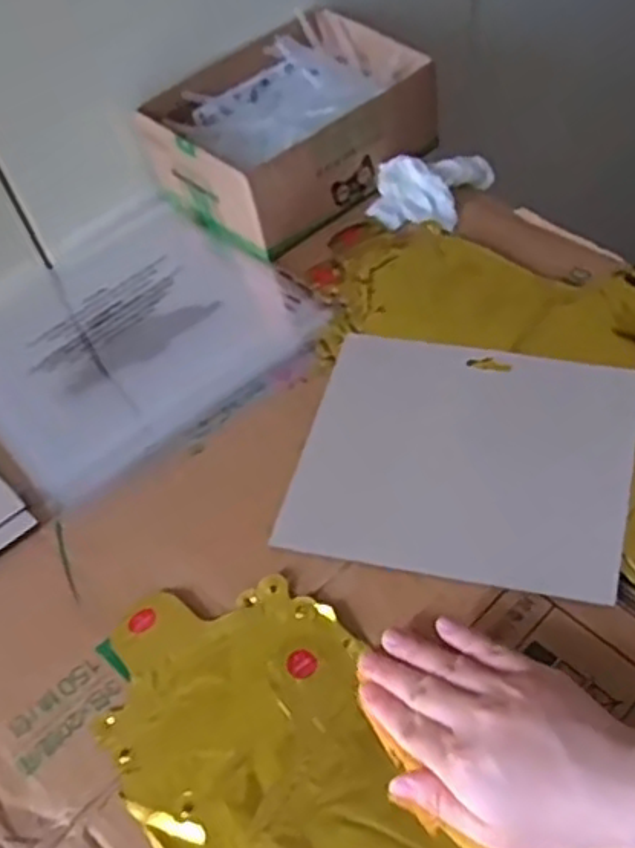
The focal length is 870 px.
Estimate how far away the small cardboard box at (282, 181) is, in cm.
63.5
